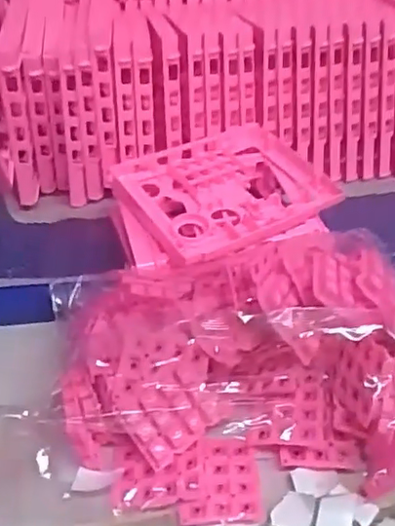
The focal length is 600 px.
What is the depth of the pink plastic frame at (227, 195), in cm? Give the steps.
Edges: (111, 170), (342, 196)
Physical size ~ 20.0 cm
Apparent size = sqrt((342 - 111)**2 + (196 - 170)**2) = 232 px
Depth = focal length * physical size / apparent size = 600 * 20.0 / 232 = 51.7 cm
